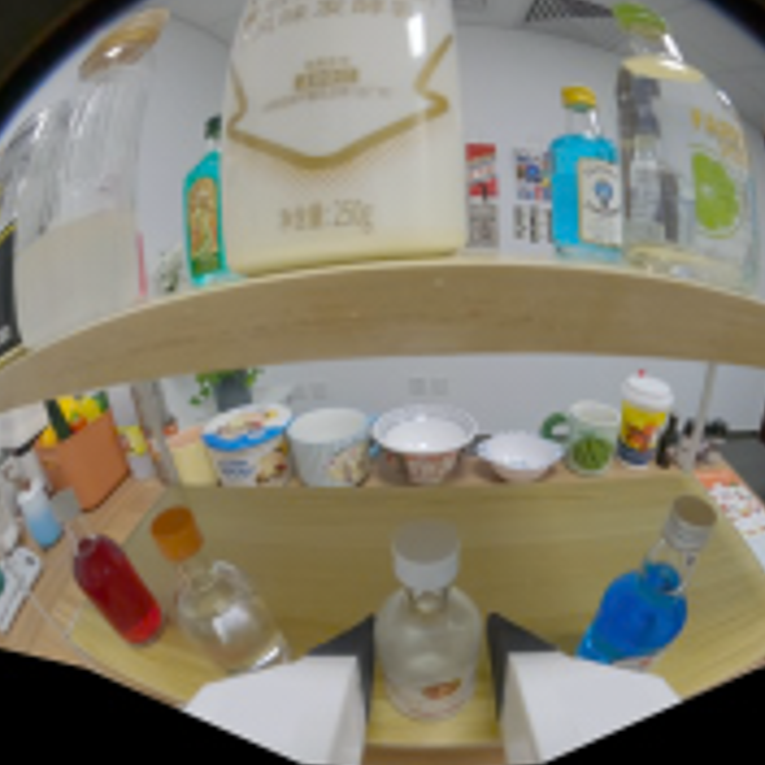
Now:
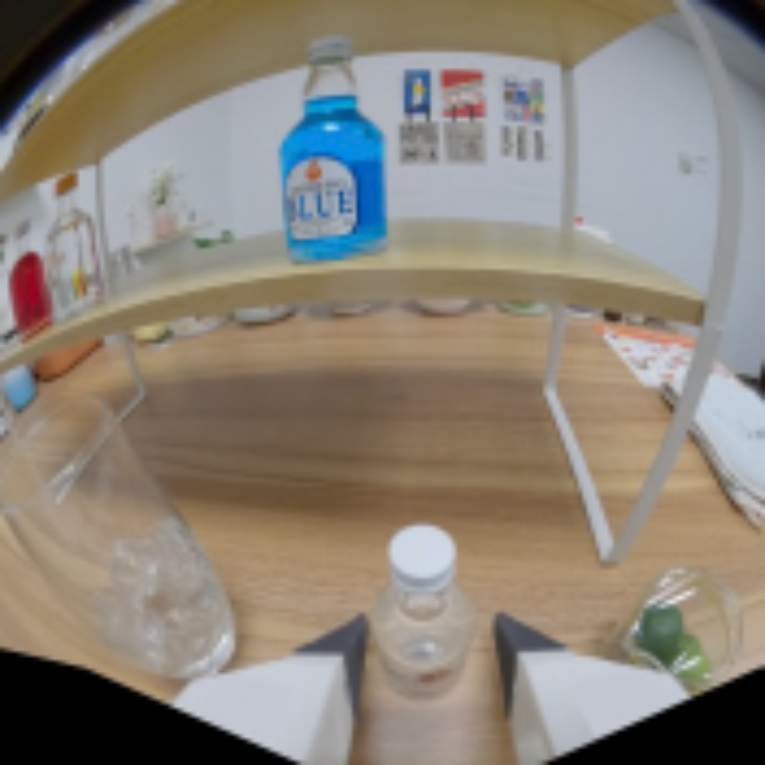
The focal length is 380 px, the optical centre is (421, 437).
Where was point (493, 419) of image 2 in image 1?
hidden
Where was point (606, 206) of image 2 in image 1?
hidden
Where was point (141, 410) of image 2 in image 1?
hidden
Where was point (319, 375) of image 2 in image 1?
hidden
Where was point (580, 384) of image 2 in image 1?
hidden
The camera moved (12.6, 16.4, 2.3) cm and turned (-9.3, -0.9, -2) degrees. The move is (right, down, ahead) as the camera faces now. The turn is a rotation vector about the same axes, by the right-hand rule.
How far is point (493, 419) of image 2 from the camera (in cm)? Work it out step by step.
Match in image 1: hidden, so can't triangulate
Depth by eye ≈ 32.2 cm
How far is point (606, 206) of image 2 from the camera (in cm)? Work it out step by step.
Match in image 1: hidden, so can't triangulate
Depth by eye ≈ 151.3 cm
